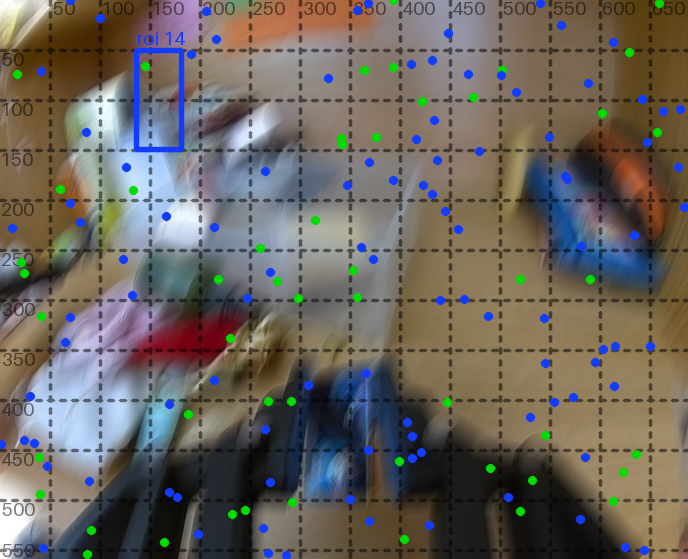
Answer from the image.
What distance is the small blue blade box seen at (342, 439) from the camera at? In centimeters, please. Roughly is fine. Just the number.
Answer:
9
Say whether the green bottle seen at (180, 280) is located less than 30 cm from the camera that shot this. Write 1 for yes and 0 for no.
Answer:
1
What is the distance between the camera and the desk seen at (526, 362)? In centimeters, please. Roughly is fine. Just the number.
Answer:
19
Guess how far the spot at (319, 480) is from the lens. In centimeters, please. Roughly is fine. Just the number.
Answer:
9
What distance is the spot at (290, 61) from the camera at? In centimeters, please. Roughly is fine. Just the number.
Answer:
34
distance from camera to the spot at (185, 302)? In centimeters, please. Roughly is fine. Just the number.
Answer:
19
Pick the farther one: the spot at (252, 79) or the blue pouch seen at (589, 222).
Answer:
spot at (252, 79)
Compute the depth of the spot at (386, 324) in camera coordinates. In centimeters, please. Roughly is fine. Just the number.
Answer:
19
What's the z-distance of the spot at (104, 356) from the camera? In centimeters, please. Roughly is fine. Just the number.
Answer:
16
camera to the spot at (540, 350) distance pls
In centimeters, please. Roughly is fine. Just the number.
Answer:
19
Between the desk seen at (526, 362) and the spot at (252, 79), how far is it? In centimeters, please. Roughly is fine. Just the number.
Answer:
46
